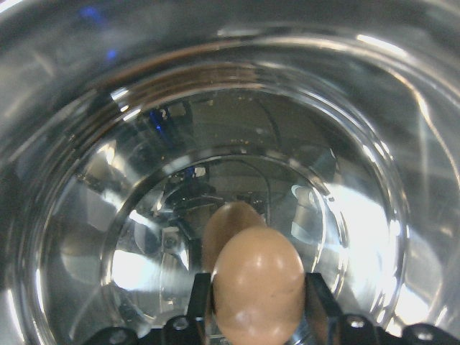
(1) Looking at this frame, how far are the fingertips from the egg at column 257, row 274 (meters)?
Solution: Distance is 0.032 meters.
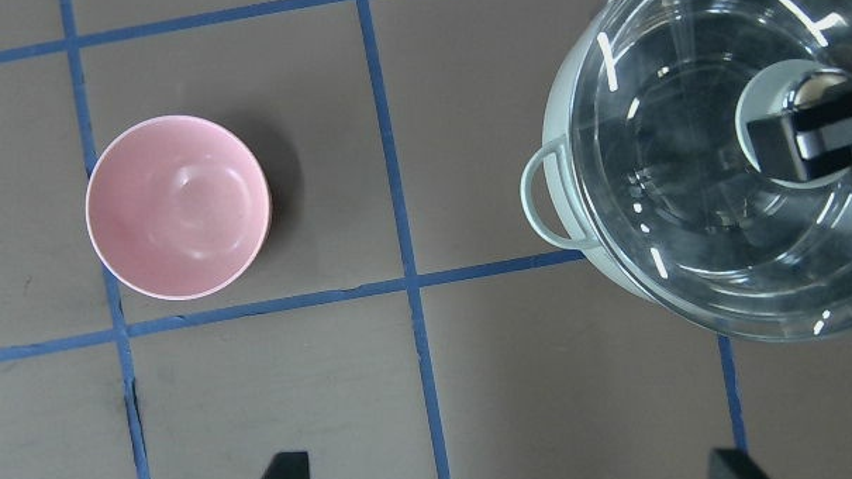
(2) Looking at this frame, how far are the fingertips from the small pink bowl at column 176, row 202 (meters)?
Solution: Distance is 0.437 meters.
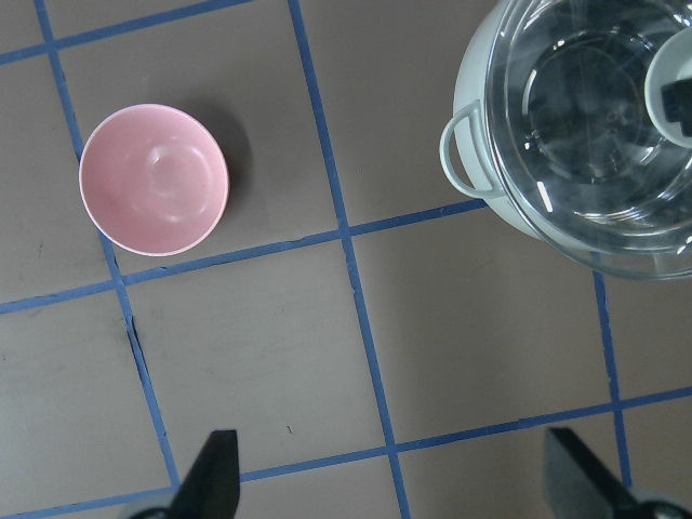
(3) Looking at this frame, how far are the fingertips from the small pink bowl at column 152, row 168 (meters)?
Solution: Distance is 0.415 meters.
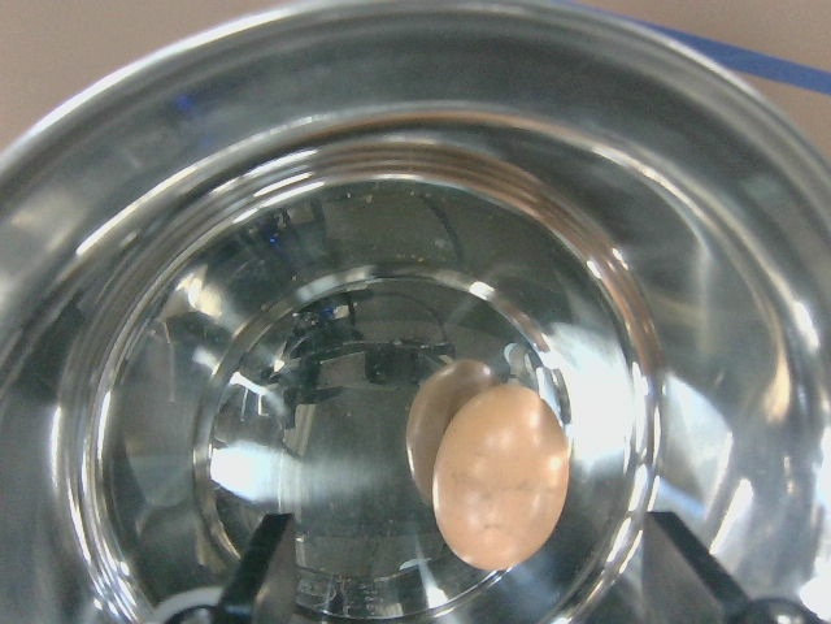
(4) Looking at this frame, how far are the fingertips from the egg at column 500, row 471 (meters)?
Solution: Distance is 0.032 meters.
